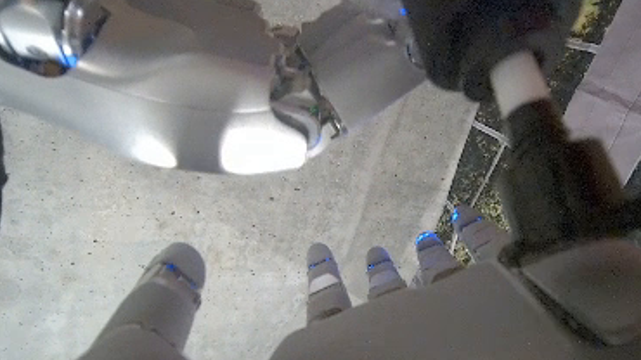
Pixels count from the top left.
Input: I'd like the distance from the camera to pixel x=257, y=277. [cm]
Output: 94.4 cm.
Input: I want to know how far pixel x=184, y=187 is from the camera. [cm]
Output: 79.6 cm.
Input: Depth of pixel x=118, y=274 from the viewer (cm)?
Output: 84.8 cm.
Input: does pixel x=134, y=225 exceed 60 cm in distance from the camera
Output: Yes.
